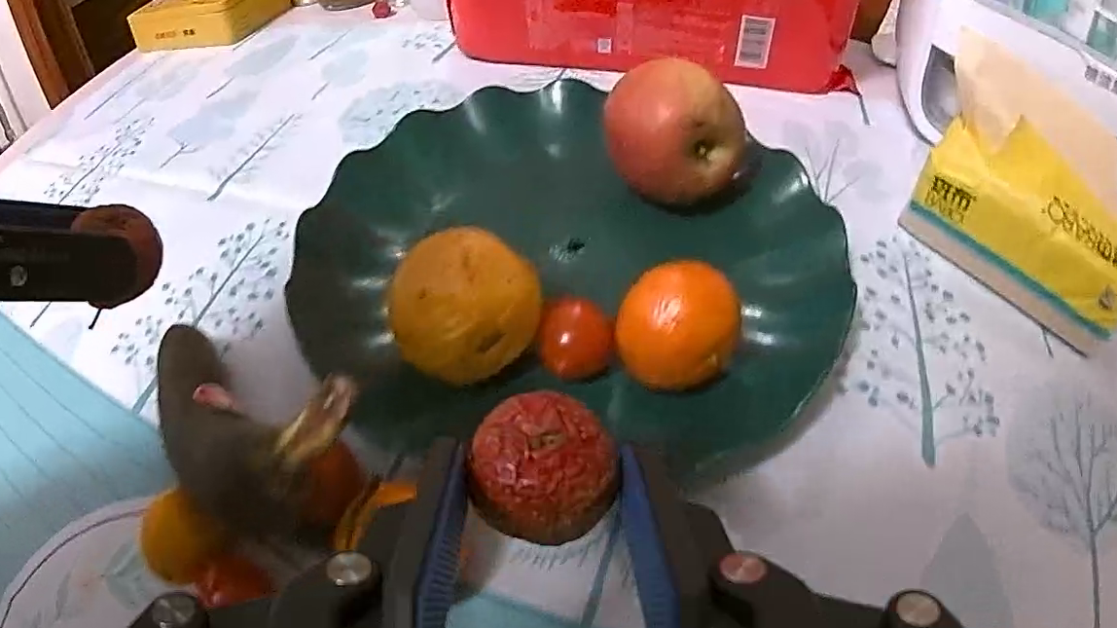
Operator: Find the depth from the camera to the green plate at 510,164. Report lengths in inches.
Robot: It's 12.4 in away.
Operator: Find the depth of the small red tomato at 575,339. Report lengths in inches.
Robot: It's 8.2 in away.
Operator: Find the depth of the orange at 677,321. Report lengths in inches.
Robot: It's 7.6 in away.
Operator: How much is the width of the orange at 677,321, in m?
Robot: Close to 0.043 m.
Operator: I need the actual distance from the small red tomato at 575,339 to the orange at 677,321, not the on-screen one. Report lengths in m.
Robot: Straight line: 0.037 m.
